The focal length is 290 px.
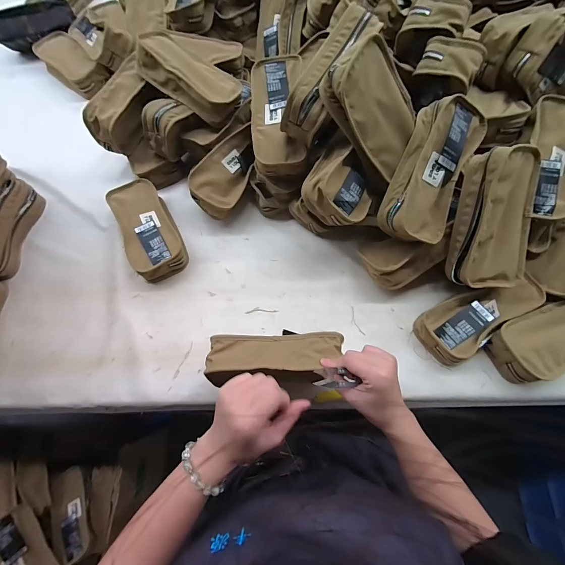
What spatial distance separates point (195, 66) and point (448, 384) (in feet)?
2.233

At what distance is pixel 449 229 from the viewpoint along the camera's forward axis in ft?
1.422

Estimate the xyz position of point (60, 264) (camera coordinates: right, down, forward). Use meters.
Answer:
(-0.421, -0.035, 0.545)

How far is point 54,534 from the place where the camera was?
670 millimetres

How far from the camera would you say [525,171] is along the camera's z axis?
1.265 ft

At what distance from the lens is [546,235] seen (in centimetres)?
46.7

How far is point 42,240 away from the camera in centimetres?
56.1

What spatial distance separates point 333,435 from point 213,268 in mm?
381

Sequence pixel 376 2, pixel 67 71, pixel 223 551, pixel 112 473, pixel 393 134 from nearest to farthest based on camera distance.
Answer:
pixel 223 551, pixel 393 134, pixel 376 2, pixel 67 71, pixel 112 473

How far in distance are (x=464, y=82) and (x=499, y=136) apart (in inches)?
4.60

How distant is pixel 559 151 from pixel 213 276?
0.584 meters

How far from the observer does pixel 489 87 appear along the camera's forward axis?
19.66 inches

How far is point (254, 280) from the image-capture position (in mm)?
516

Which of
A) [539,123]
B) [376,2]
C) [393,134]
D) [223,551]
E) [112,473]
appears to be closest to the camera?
[223,551]

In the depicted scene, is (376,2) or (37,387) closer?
(37,387)

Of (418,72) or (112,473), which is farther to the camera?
(112,473)

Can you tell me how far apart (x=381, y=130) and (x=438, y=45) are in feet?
0.527

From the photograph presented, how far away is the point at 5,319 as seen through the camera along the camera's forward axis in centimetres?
50.6

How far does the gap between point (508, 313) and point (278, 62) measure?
0.542 metres

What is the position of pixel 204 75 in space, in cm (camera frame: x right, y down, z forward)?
(-13.9, -36.5, 50.8)

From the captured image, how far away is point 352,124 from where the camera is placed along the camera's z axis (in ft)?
1.192

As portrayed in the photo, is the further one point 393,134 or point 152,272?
point 152,272

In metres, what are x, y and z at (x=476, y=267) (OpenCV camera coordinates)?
(0.273, -0.022, 0.404)
